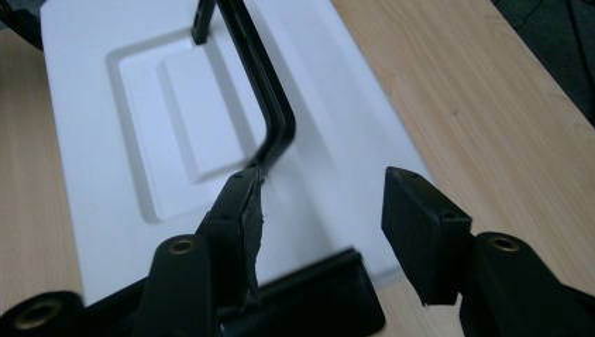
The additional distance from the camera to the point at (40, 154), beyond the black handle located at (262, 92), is 17 centimeters.
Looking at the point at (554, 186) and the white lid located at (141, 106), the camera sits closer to the white lid located at (141, 106).
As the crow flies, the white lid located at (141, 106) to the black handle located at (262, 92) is 11 centimeters.
